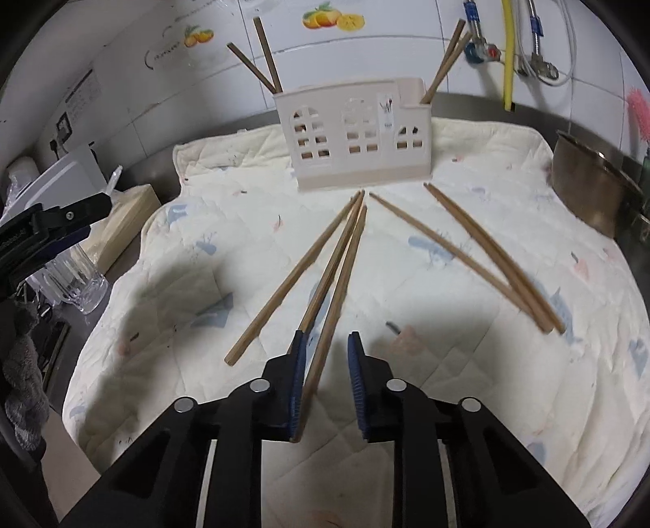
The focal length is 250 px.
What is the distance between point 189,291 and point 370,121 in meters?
0.28

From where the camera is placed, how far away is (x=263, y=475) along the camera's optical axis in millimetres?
110

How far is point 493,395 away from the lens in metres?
0.12

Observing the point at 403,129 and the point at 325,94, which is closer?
the point at 325,94

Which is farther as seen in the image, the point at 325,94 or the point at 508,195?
the point at 508,195

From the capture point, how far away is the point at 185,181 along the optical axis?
43.1 cm

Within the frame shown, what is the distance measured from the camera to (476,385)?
0.12 metres

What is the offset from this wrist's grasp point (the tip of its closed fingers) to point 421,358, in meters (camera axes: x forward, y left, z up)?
(0.018, -0.062, -0.017)

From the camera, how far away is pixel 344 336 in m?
0.17

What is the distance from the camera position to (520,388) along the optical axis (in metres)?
0.11

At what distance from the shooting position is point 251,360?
0.17 m

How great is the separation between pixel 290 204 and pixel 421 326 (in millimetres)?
227

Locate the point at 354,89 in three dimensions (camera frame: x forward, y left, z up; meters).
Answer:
(0.222, -0.034, 0.210)

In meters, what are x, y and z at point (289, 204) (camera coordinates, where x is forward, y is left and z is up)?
(0.315, 0.045, 0.094)

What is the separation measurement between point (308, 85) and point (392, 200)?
27.3cm

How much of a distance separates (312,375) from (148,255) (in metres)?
0.31

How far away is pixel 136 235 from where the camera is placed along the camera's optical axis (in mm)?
406

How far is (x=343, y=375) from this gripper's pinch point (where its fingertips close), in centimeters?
3.7

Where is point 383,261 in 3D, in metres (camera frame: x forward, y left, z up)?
(0.215, -0.052, 0.013)

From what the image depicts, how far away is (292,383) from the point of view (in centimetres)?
8.4

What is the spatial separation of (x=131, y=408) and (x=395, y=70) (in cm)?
56.7

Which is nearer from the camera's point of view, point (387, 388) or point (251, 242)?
point (387, 388)

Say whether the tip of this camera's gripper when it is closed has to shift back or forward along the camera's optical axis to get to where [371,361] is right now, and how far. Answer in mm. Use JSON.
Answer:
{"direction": "back", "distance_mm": 33}

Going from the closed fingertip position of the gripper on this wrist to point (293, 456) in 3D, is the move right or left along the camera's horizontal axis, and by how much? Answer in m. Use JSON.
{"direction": "left", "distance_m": 0.019}

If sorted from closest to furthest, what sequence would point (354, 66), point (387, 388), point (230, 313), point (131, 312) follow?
point (387, 388), point (230, 313), point (131, 312), point (354, 66)

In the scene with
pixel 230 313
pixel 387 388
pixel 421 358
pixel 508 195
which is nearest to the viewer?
pixel 387 388

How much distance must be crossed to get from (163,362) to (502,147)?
57.2 centimetres
